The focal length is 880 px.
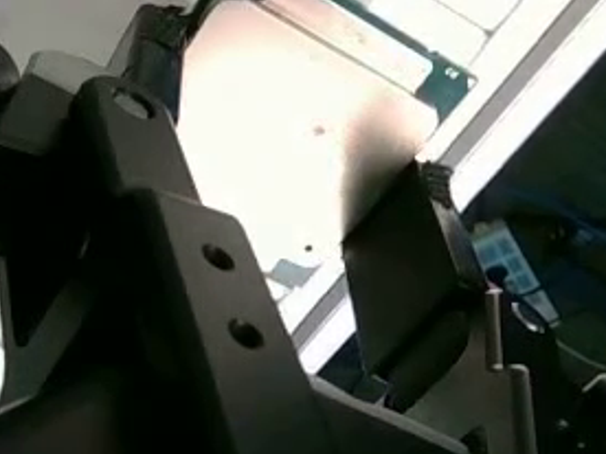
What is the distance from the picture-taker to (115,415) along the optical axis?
0.254ft

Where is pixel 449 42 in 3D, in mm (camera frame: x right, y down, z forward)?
(49, -62, 305)

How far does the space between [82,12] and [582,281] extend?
1227 mm

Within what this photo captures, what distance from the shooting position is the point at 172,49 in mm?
136

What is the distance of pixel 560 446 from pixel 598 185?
1294 millimetres

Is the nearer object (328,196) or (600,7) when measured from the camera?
(328,196)

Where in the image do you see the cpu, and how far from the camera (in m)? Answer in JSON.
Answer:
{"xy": [321, 97], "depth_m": 0.148}

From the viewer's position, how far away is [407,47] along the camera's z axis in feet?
0.48

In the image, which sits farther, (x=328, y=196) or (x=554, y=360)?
(x=328, y=196)

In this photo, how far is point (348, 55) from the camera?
144 mm

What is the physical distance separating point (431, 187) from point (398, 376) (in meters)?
0.03

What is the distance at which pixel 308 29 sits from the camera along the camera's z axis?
14.2 cm

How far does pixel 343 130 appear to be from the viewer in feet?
0.50

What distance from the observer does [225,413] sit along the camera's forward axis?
0.235 ft

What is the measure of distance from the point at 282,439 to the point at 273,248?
0.302 feet

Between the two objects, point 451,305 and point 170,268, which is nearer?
point 170,268

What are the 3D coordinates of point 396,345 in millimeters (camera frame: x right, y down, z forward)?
(15, 19, 142)

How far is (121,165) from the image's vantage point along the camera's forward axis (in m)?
0.10
